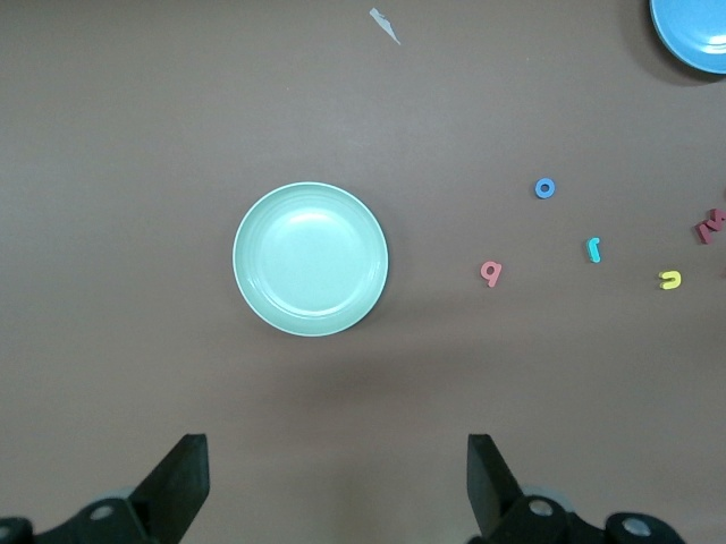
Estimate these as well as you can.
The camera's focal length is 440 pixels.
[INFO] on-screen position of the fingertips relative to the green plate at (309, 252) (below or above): below
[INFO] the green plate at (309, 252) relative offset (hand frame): left 6.6 centimeters, then up 5.8 centimeters, then forward 42.1 centimeters
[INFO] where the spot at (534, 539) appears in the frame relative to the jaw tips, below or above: below
